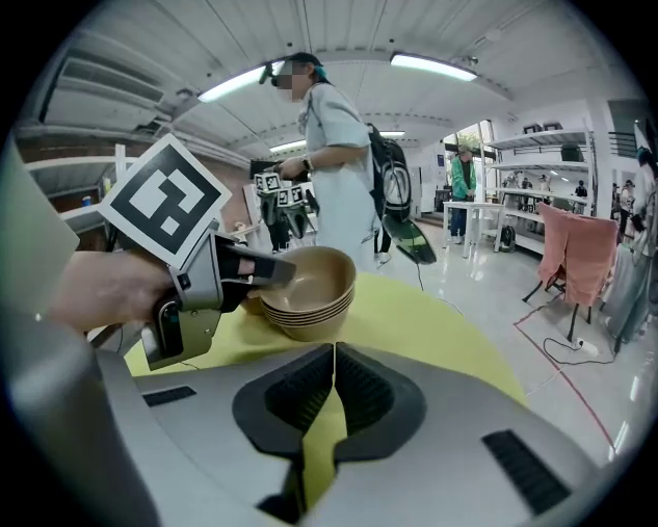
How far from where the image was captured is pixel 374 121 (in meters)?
2.94

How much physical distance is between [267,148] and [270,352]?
5.25 m

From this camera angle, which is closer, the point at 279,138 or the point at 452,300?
the point at 452,300

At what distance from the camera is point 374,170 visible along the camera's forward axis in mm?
539

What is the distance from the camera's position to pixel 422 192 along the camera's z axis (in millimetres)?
4747

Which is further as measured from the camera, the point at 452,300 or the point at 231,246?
the point at 452,300

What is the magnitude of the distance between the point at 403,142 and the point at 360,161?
5.63 m

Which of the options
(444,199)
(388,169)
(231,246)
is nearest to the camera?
(231,246)

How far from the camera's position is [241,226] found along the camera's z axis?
367.8cm

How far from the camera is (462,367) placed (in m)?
0.12

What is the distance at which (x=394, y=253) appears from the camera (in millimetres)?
2439

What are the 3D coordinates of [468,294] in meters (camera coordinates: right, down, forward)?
(1.320, 0.297, 1.173)

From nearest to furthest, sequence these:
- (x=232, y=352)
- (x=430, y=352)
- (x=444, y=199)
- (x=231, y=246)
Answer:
(x=231, y=246)
(x=430, y=352)
(x=232, y=352)
(x=444, y=199)

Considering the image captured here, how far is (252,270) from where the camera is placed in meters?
0.14

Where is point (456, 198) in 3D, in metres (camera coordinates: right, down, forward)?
(2.243, -1.171, 2.179)

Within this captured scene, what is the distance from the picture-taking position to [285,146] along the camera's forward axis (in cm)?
335.4

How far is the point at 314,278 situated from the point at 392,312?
0.13m

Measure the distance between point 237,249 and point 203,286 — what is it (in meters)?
0.04

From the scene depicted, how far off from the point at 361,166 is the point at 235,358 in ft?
2.14

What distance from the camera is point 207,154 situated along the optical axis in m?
2.37

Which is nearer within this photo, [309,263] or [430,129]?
[309,263]

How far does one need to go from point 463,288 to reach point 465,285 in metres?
0.07

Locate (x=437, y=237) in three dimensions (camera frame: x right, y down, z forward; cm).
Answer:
(227.8, -55.7, 289.5)
